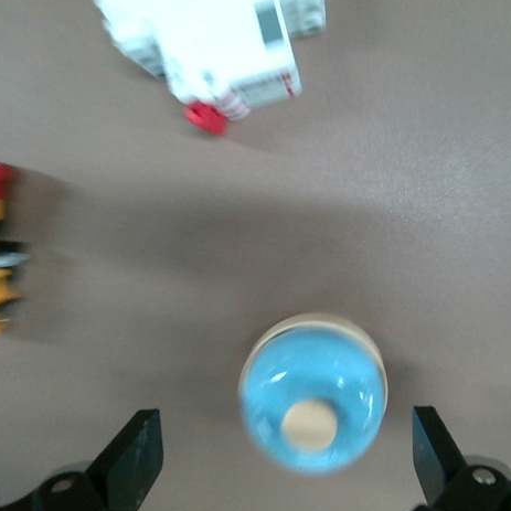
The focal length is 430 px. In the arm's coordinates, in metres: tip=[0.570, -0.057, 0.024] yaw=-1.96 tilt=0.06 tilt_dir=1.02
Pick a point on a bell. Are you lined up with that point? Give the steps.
Bell: pixel (312, 394)
Going straight down, the gripper lands at: (286, 415)
Gap right in the image ~ 0.011 m
Gap up in the image ~ 0.011 m
Image right, in the arm's axes = (cos(yaw), sin(yaw)) = (cos(-1.96), sin(-1.96)) = (-0.379, -0.925)
Image up, in the arm's axes = (-sin(yaw), cos(yaw)) = (0.925, -0.379)
Move = gap right * image right + gap up * image up = 0.011 * (-0.379, -0.925) + 0.011 * (0.925, -0.379) = (0.006, -0.014) m
Goal = tip + move = (0.570, -0.057) + (0.006, -0.014) = (0.576, -0.071) m
Distance to move = sqrt(0.006**2 + (-0.014)**2) = 0.015 m
Lined up (within 0.02 m)? 0.015 < 0.02, so yes
